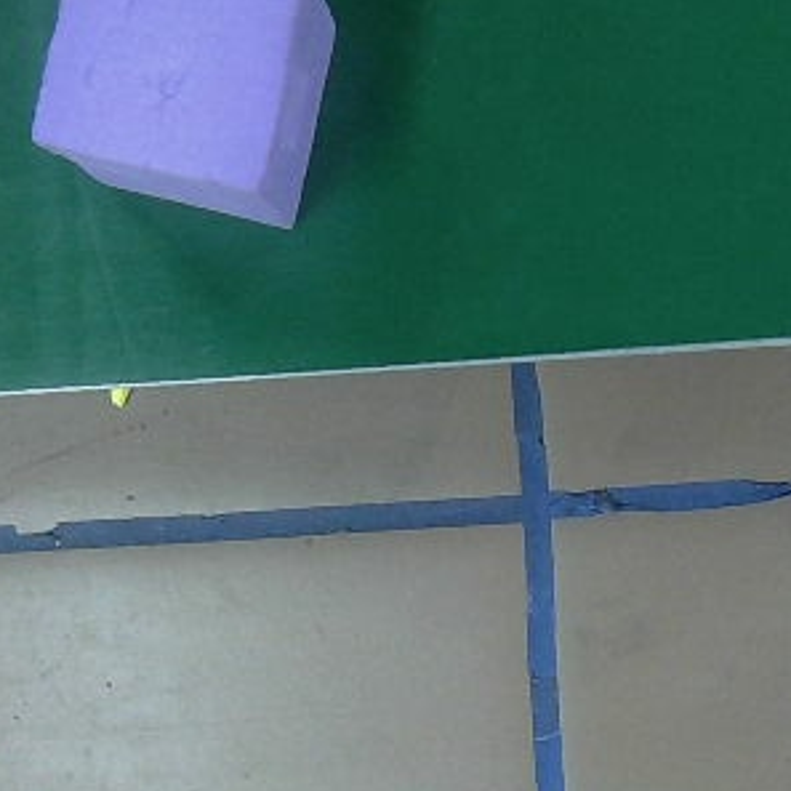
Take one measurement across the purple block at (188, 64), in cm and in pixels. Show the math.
True size ≈ 7.2 cm
Endpoints: (53, 35), (323, 93)
Size in the image = √((323 − 53)² + (93 − 35)²) = 276 px
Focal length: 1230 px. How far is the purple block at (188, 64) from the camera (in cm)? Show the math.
Depth = focal length × true size ÷ size in the image = 1230 × 7.2 ÷ 276 = 32.1 cm
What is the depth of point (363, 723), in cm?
46.0
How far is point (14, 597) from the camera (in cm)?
45.9
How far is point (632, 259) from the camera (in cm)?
36.1
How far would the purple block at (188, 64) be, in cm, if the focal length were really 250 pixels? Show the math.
Depth = focal length × true size ÷ size in the image = 250 × 7.2 ÷ 276 = 6.5 cm
